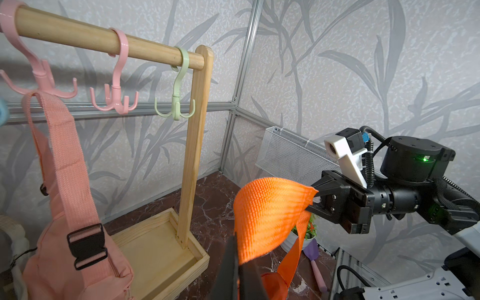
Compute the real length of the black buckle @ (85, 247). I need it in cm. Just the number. 6.3
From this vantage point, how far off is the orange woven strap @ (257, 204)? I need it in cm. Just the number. 9.2
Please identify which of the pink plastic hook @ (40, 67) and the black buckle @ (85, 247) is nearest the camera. pink plastic hook
